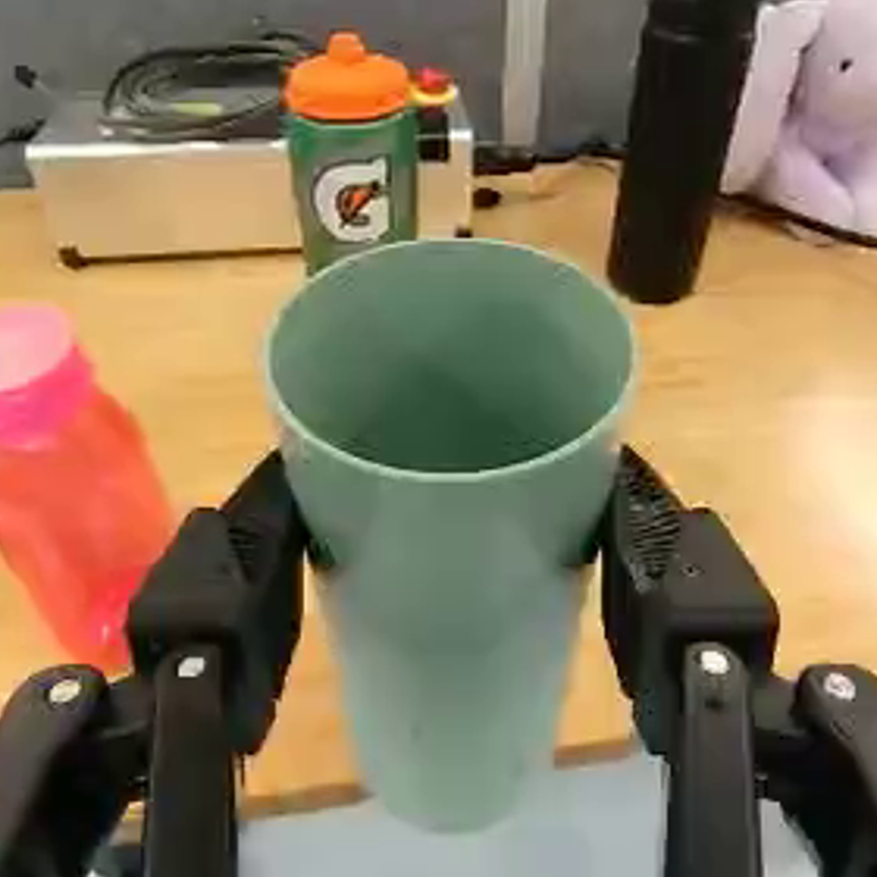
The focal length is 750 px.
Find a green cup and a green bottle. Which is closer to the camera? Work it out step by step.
Green cup: pixel (446, 374), depth ≈ 19.8 cm
Green bottle: pixel (349, 95), depth ≈ 39.5 cm
Comparison: 19.8 < 39.5
Answer: green cup
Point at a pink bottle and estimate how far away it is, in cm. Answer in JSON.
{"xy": [57, 461], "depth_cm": 26.7}
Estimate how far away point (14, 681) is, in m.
0.340
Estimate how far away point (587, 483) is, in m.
0.142
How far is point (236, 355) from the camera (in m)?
0.530
